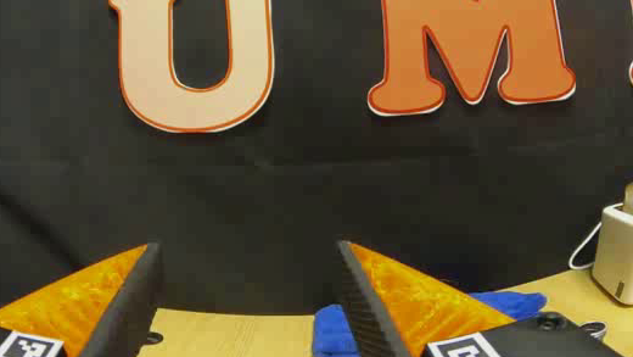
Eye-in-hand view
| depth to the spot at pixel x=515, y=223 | 62cm |
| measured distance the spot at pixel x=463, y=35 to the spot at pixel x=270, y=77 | 32cm |
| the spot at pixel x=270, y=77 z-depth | 59cm |
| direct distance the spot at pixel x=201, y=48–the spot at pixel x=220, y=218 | 33cm |
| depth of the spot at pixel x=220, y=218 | 65cm |
